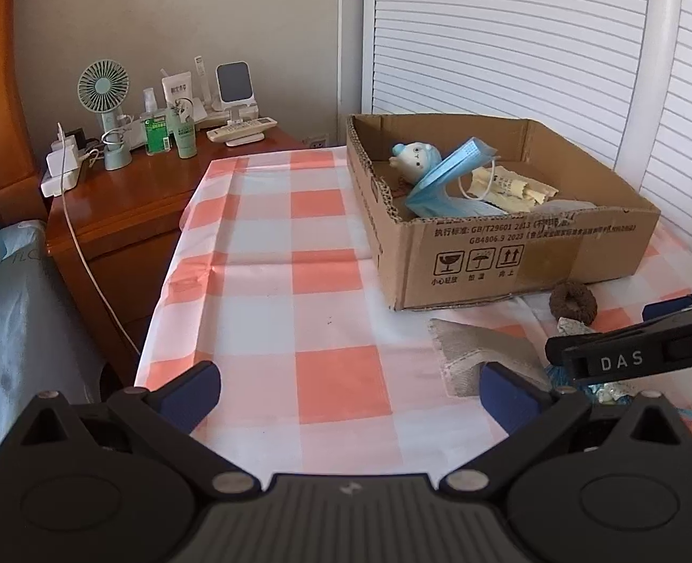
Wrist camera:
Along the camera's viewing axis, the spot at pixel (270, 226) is 0.376 m out.
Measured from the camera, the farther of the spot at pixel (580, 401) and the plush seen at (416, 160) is the plush seen at (416, 160).
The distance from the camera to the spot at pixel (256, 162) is 0.496 m.
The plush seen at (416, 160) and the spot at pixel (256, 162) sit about 0.223 m from each other.
